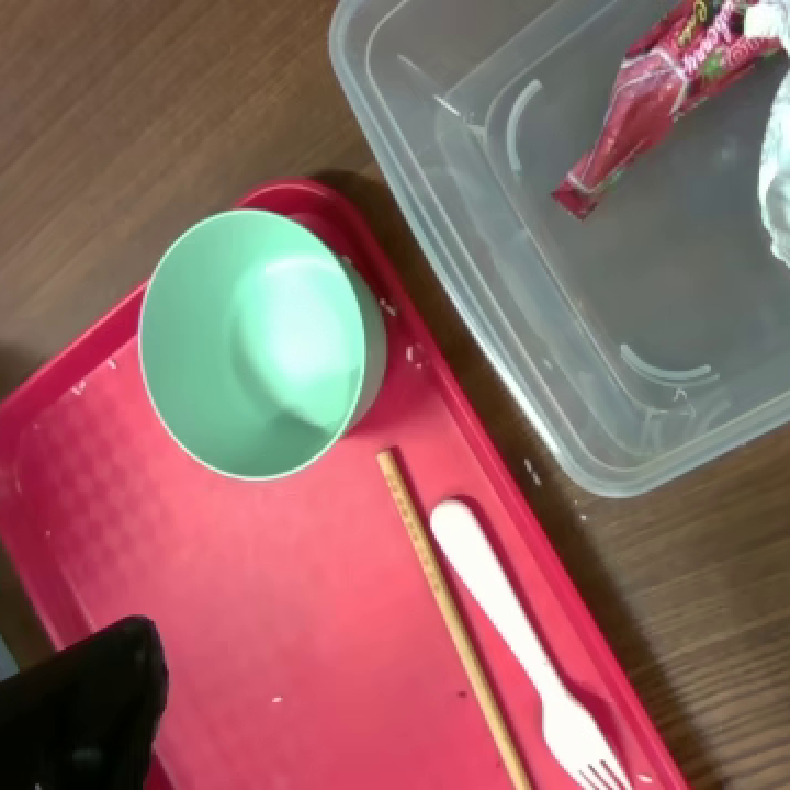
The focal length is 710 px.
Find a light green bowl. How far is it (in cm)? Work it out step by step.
Location: (260, 310)
Edges: (165, 256), (342, 433)
Size in the image = √((342 − 165)² + (433 − 256)²) = 250 px
Physical size ≈ 11.5 cm
Distance from the camera = focal length × physical size / size in the image = 710 × 11.5 / 250 = 32.7 cm
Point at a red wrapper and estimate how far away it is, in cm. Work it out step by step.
Location: (698, 51)
Edges: (624, 63), (674, 121)
Size in the image = √((674 − 624)² + (121 − 63)²) = 77 px
Physical size ≈ 3.0 cm
Distance from the camera = focal length × physical size / size in the image = 710 × 3.0 / 77 = 27.7 cm
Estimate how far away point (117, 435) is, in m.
0.403
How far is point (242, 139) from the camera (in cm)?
36.2
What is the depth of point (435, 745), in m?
0.356
